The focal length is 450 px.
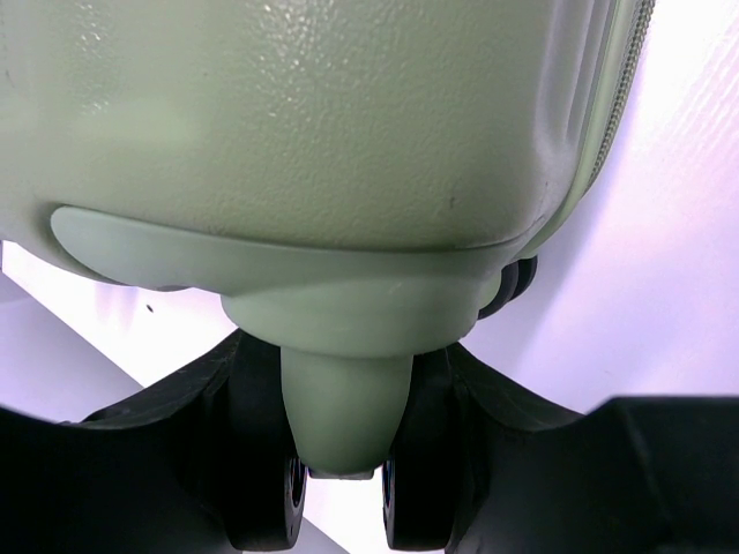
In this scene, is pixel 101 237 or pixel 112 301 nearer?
pixel 101 237

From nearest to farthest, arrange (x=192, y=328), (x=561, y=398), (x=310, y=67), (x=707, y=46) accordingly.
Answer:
(x=310, y=67) < (x=707, y=46) < (x=561, y=398) < (x=192, y=328)

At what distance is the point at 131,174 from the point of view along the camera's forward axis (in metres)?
0.070

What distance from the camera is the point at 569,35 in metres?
0.068

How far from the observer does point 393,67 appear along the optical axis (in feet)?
0.198

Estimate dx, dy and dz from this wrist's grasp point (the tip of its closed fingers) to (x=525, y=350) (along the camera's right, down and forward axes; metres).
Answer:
(0.101, 0.027, 0.130)

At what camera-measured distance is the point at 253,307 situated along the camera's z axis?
81mm

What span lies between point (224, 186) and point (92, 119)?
0.023 meters

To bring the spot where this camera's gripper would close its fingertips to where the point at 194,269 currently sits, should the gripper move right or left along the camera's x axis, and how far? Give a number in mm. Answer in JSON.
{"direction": "left", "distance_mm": 24}

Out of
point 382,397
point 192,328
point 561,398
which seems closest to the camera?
point 382,397

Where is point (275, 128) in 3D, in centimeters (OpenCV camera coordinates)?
(-1.4, -2.1, 6.4)

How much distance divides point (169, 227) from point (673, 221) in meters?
0.247

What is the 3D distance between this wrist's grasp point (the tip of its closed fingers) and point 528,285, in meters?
0.149

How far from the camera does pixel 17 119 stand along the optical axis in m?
0.071

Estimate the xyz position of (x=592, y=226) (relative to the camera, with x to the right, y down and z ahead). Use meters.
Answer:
(0.121, -0.028, 0.248)

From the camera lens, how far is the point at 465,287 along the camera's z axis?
0.259ft

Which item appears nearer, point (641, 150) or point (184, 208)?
point (184, 208)

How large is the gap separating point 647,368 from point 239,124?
266 mm

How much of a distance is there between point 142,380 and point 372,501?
1.543ft

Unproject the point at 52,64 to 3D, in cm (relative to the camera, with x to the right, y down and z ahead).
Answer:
(-4.8, -3.2, 6.6)

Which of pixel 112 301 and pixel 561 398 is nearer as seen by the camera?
pixel 561 398

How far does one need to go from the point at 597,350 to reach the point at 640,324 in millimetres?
27

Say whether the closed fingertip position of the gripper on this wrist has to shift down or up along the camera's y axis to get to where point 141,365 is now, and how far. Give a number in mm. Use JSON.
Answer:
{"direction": "down", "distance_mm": 70}

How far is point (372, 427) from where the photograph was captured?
1.59 inches

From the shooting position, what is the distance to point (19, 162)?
7.4 centimetres

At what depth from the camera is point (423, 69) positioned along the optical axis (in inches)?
2.39
